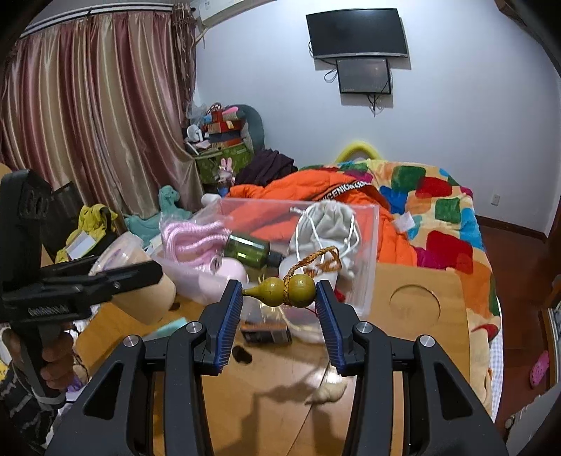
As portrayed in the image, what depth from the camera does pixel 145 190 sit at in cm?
168.0

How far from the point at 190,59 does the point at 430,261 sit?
2.55 m

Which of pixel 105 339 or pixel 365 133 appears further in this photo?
pixel 365 133

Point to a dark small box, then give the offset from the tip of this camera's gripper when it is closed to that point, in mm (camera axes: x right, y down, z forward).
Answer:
(266, 333), offset (-11, 61, 67)

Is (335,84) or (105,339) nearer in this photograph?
(105,339)

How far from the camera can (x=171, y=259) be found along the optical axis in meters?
0.25

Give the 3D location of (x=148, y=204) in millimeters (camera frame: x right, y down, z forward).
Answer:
(-1179, -263, 1747)

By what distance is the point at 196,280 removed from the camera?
0.22 metres

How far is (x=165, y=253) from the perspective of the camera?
251 mm

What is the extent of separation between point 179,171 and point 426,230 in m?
1.96

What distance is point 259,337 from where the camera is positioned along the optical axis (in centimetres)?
20.3

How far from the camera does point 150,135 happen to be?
1550 mm

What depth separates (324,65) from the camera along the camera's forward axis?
4.274ft

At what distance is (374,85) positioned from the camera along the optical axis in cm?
117.4

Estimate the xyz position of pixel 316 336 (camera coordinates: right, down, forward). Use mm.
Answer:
(40, 102, 196)

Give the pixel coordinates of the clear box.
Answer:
(364,245)

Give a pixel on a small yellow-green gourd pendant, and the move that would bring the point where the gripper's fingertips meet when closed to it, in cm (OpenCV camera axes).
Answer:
(284, 289), offset (0.3, -0.7, -1.6)

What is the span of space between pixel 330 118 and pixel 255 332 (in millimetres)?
1761

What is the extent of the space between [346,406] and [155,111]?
218.6 cm

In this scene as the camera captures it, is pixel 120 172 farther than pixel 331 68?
Yes
